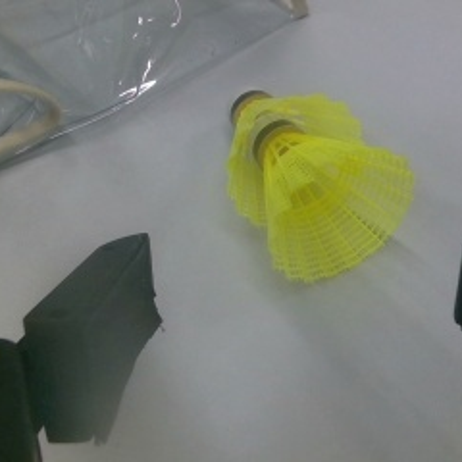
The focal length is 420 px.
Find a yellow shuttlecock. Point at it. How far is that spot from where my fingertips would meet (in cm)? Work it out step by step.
Where the fingertips would meet: pixel (300, 254), depth: about 11.2 cm
Yellow shuttlecock: pixel (333, 181), depth: about 19.7 cm
Forward = object depth - fingertip depth = 19.7 - 11.2 = 8.5 cm
Right of the fingertips: about 2.3 cm
Down from the fingertips: about -2.9 cm
Straight-line distance = sqrt(forward^2 + right^2 + down^2) = sqrt(8.5^2 + 2.3^2 + (-2.9)^2) = 9.3 cm
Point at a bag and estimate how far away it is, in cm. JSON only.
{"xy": [25, 66], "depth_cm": 29.9}
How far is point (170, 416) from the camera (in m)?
0.164
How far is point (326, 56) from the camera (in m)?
0.266
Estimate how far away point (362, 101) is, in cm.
24.2
